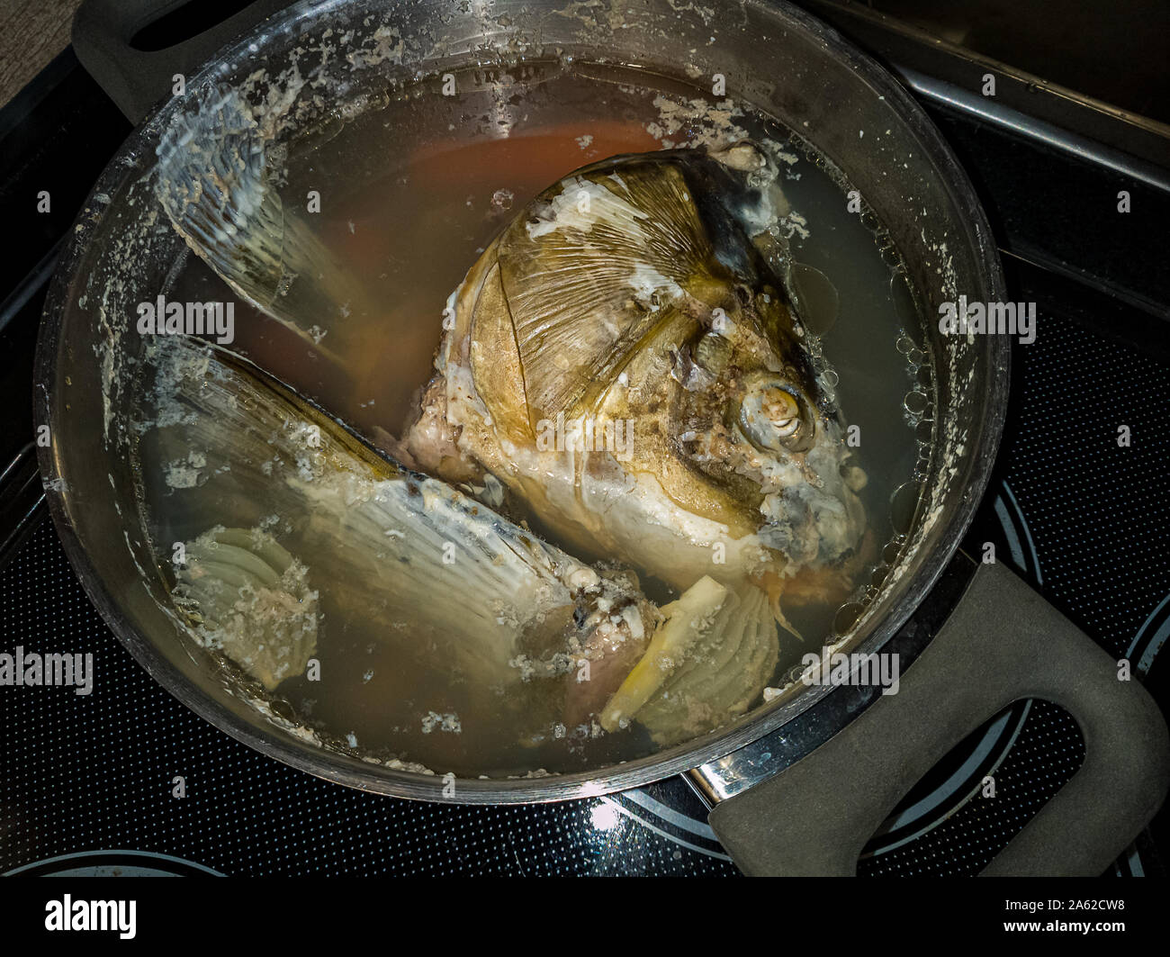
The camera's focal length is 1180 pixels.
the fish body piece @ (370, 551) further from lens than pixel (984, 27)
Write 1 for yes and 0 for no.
0

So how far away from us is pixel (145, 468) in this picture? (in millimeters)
Approximately 329 mm

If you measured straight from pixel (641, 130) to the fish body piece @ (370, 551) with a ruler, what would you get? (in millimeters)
Approximately 155 mm

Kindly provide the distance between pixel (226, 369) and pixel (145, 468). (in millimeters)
Approximately 36 mm

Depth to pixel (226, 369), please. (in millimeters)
Approximately 326 mm

